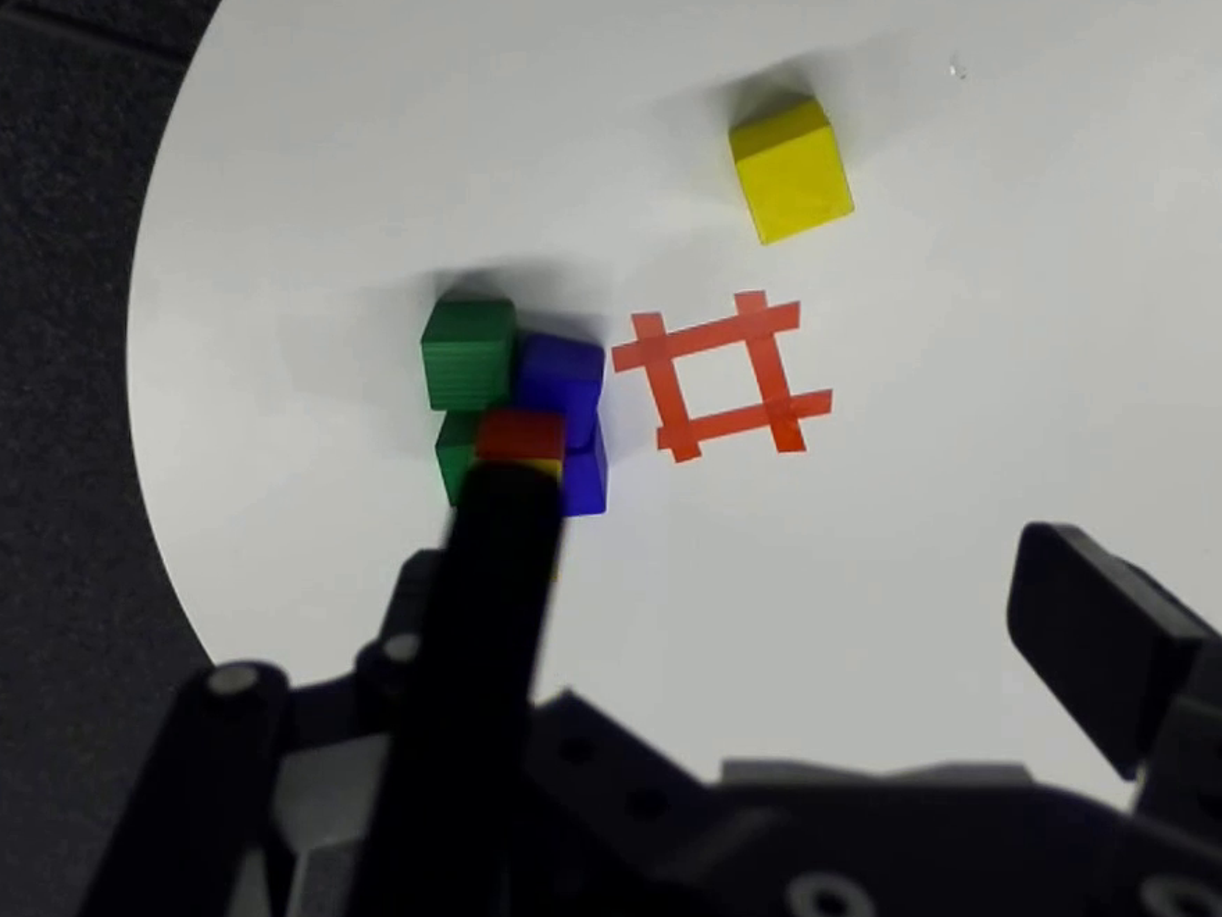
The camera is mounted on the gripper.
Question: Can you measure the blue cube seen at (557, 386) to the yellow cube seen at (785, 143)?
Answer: roughly 185 mm

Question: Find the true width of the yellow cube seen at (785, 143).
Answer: roughly 48 mm

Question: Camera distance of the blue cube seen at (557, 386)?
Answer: roughly 561 mm

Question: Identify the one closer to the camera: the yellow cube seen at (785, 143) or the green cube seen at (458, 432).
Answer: the yellow cube

